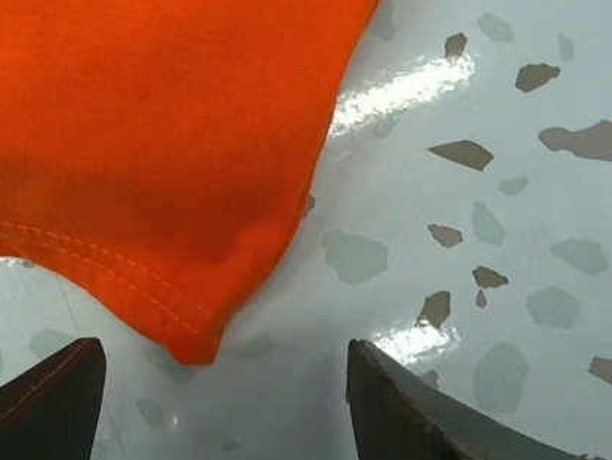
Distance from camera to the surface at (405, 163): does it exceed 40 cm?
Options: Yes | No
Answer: No
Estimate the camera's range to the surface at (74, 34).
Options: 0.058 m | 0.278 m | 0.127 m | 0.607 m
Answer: 0.127 m
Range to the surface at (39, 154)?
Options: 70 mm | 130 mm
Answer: 130 mm
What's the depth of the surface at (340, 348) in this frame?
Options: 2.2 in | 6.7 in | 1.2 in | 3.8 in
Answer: 6.7 in
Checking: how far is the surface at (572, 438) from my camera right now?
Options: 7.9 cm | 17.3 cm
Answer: 17.3 cm
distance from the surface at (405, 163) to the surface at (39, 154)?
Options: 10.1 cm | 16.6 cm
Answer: 10.1 cm
